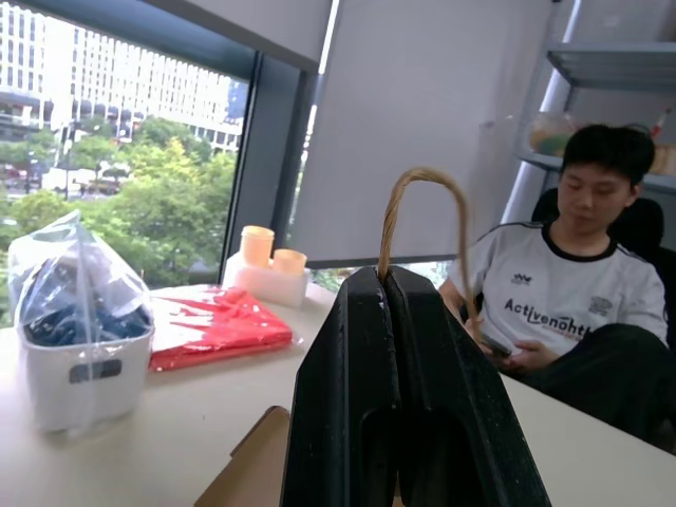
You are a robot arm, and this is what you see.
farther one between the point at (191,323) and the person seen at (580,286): The person seen at (580,286).
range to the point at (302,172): 108.5 cm.
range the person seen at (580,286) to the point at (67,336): 94.8 cm.
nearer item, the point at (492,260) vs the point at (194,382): The point at (194,382).
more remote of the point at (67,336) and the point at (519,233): The point at (519,233).
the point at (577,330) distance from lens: 91.1 cm.
